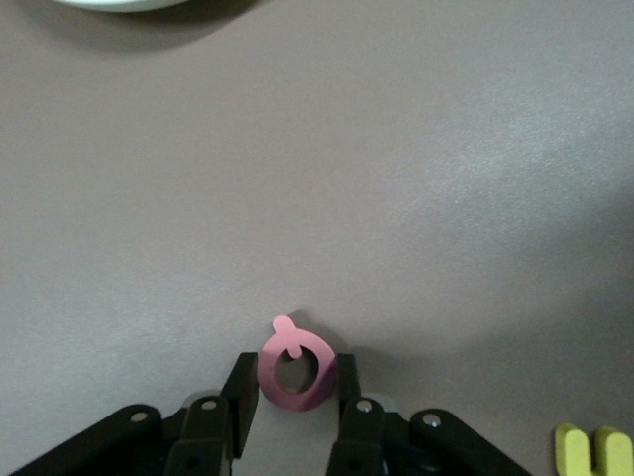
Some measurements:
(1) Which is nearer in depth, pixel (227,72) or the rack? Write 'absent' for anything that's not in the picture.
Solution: absent
(2) Distance from pixel (133,206) to pixel (572,274) (centimetres)? Digits only.
Solution: 19.8
(3) Pixel (54,455) is how far from the camera (centimetres)? Digits only.
Solution: 9.5
